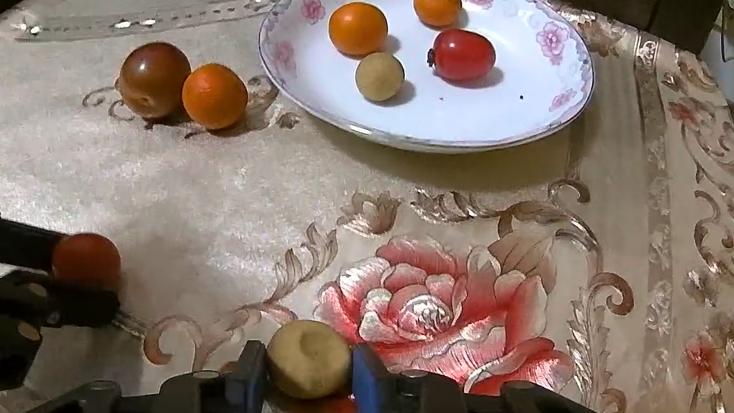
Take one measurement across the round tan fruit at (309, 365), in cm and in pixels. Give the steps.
Real span ~ 2.5 cm
Edges: (309, 319), (309, 400)
Apparent span = 400 - 319 = 81 px
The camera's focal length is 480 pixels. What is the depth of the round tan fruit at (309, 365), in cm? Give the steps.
Depth = focal length * real span / apparent span = 480 * 2.5 / 81 = 14.8 cm
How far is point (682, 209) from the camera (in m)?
0.198
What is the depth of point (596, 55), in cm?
27.1
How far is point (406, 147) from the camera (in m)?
0.194
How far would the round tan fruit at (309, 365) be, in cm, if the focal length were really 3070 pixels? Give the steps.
Depth = focal length * real span / apparent span = 3070 * 2.5 / 81 = 94.8 cm
